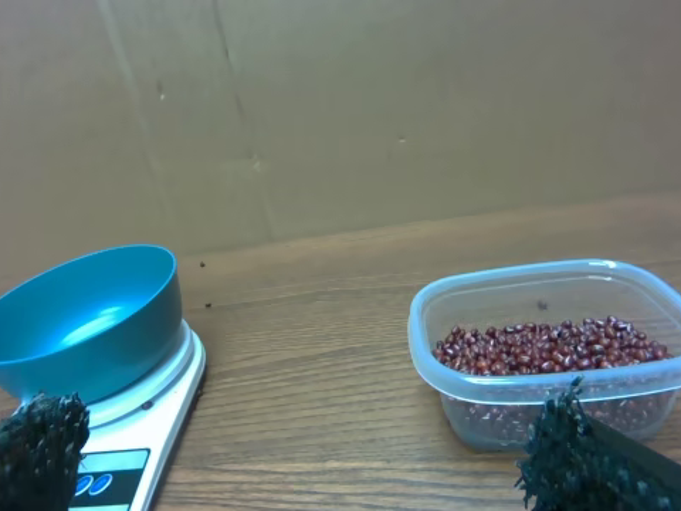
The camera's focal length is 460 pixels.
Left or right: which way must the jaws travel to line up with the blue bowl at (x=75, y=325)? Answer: left
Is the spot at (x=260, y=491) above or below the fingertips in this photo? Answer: below
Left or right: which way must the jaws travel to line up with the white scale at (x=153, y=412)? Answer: left
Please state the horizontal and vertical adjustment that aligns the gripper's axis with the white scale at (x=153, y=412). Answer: left 0.121 m / down 0.182 m
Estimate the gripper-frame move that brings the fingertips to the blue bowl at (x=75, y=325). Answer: left 0.227 m / down 0.172 m / forward 0.294 m
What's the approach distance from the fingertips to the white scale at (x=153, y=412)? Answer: 0.193 m
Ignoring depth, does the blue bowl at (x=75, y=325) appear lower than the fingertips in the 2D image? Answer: no
